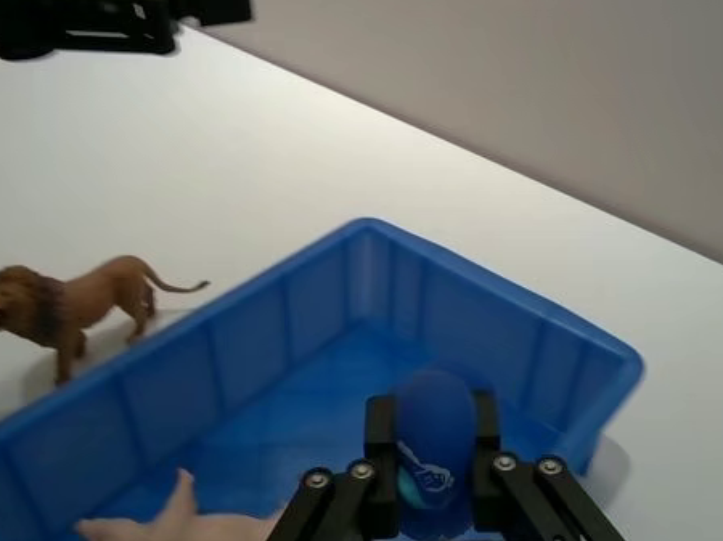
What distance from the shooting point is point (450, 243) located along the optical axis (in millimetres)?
481

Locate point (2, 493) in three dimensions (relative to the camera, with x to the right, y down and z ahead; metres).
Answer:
(-0.140, 0.088, 0.261)

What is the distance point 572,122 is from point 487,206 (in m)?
0.101

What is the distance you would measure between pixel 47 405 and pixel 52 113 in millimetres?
459

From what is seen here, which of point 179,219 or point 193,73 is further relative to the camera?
point 193,73

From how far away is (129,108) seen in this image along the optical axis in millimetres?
644

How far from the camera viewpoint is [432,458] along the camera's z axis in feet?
0.515

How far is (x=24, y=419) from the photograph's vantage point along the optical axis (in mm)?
260

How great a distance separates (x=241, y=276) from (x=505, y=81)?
28.6cm

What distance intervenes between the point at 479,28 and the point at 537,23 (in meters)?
0.058

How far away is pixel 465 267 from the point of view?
1.109ft

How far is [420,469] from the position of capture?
158 mm

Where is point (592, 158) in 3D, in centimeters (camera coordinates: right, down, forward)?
(19.4, -9.5, 51.5)

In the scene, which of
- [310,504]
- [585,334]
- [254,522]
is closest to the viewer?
[310,504]

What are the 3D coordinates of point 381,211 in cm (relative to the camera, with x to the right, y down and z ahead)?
(1.7, -4.8, 51.4)

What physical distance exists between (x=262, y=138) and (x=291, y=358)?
30.1 cm

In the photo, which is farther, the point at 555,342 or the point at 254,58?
the point at 254,58

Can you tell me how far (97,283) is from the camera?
36.2 cm

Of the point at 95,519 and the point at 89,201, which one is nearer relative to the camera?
the point at 95,519

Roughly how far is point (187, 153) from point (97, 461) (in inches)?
13.73

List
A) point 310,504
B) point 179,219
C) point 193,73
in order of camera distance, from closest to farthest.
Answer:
point 310,504 → point 179,219 → point 193,73

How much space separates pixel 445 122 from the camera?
61.2 cm

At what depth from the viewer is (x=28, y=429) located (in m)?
0.259
